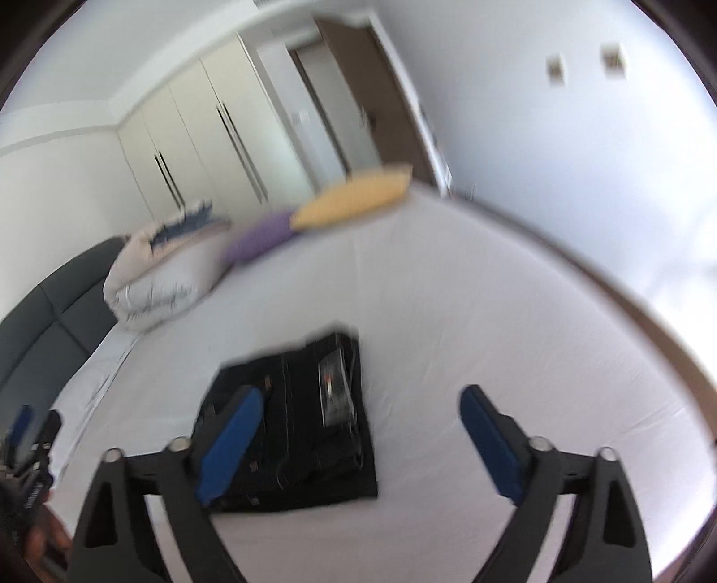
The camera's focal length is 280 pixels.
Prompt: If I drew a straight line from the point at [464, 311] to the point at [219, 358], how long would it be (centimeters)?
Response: Estimated: 48.4 centimeters.

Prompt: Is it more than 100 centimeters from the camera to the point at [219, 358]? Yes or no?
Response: no

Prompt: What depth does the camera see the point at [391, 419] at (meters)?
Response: Maybe 0.248 meters.

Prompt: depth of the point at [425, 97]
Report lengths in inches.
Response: 84.6 inches.

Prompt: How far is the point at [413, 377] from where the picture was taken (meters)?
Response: Estimated at 0.280 meters.

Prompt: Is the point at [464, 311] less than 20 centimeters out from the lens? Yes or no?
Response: no

